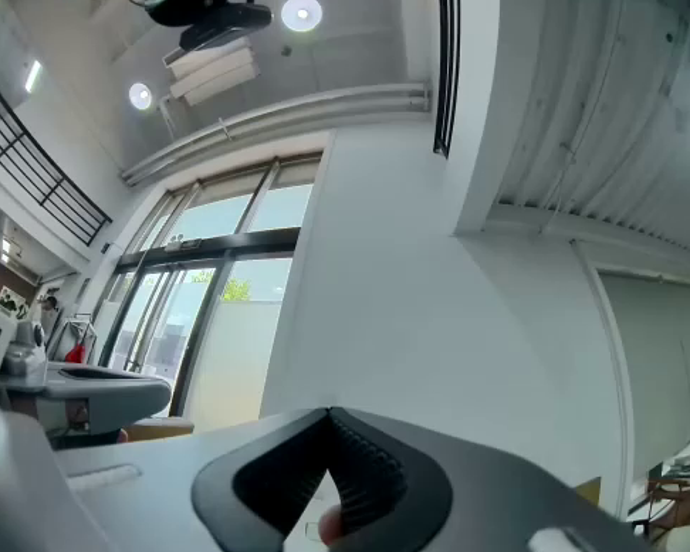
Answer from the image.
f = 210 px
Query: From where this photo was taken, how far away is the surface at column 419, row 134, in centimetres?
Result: 247.0 cm
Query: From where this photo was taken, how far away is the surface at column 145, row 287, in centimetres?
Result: 219.9 cm
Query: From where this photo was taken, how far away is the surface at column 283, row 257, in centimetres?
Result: 206.7 cm
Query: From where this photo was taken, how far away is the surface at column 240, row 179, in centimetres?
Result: 335.2 cm
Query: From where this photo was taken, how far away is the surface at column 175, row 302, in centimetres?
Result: 195.9 cm
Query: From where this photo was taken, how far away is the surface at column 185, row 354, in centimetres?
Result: 154.7 cm
